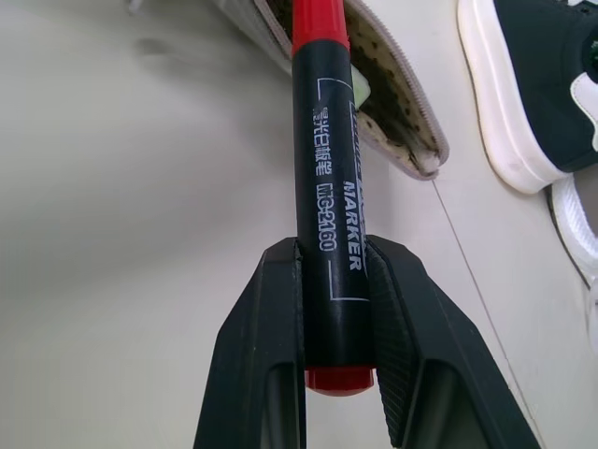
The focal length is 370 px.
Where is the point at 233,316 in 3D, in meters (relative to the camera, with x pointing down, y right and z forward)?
(0.017, -0.011, 0.067)

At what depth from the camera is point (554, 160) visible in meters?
0.315

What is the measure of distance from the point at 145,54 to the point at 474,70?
290mm

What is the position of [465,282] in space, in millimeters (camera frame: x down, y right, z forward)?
(41, 123, 265)

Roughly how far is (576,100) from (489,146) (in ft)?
0.220

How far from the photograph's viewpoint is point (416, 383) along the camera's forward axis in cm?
5.9

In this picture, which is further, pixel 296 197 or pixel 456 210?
pixel 456 210

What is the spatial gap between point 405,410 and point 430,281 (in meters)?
0.024

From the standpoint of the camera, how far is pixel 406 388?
60mm

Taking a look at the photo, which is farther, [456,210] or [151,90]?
[456,210]

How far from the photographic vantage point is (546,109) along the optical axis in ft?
0.953

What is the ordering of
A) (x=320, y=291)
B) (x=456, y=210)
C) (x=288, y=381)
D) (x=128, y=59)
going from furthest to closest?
1. (x=456, y=210)
2. (x=128, y=59)
3. (x=320, y=291)
4. (x=288, y=381)

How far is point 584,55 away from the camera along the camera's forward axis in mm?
277

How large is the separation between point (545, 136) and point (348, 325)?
30.7 centimetres

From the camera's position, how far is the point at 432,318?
0.063 m

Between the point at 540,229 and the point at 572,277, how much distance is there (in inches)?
2.25

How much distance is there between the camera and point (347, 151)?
3.68 inches

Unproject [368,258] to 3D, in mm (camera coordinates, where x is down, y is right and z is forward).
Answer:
(8, 17, 85)

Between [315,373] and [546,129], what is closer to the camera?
[315,373]

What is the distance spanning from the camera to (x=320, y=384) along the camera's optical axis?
78 millimetres

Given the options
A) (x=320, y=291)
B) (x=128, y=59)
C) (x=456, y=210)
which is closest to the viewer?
(x=320, y=291)

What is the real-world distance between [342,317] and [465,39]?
0.365 metres

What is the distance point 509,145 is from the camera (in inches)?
12.33
